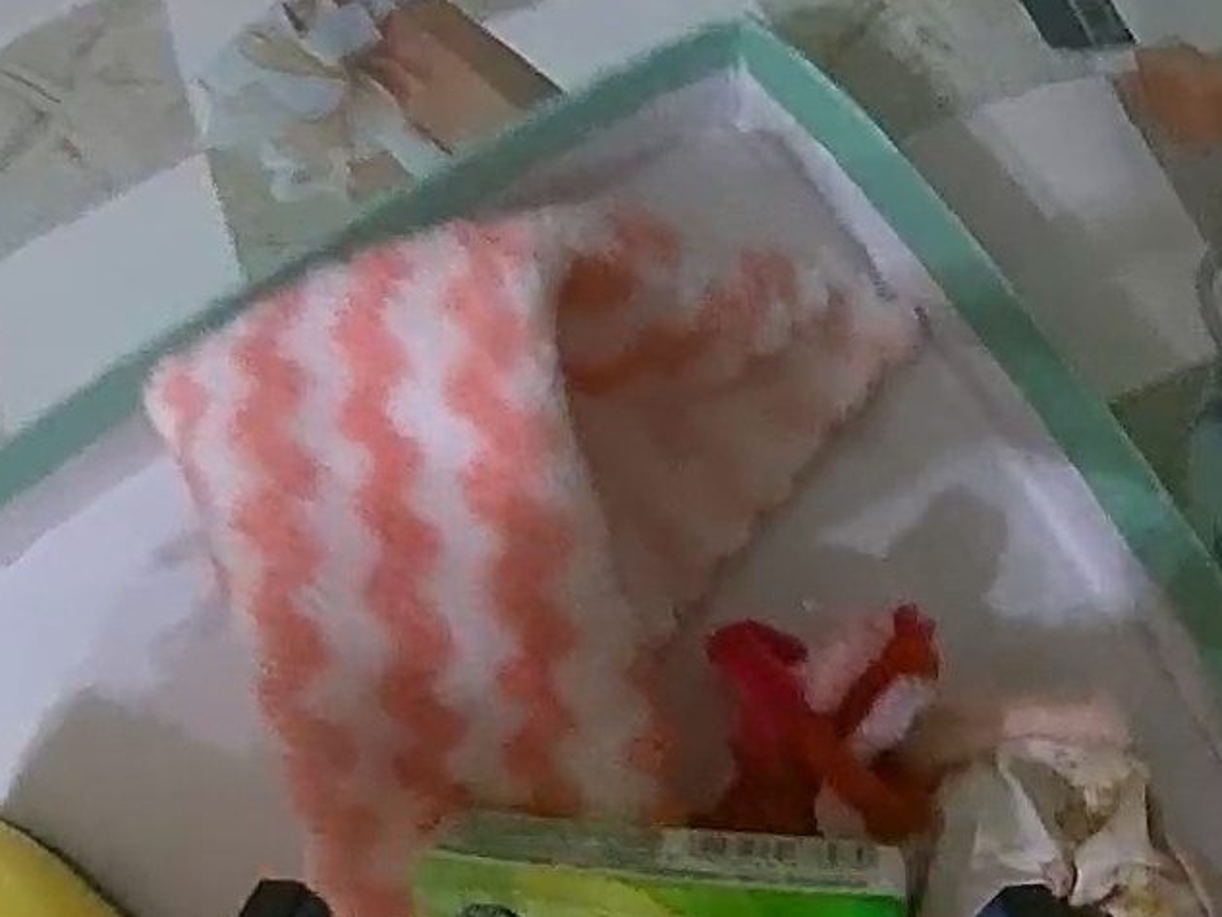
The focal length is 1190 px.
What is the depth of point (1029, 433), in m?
0.200
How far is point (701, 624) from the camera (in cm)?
20.5
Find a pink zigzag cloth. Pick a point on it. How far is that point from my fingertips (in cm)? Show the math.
Where the fingertips would meet: at (649, 913), depth ≈ 12.9 cm
Pink zigzag cloth: at (475, 458), depth ≈ 15.9 cm
Ahead = object depth − fingertip depth = 15.9 − 12.9 = 3.0 cm
Right of the fingertips ≈ -2.3 cm
Down from the fingertips ≈ -5.4 cm
Distance = √(ahead² + right² + down²) = √(3.0² + (-2.3)² + (-5.4)²) = 6.6 cm
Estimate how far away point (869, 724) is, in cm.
17.3
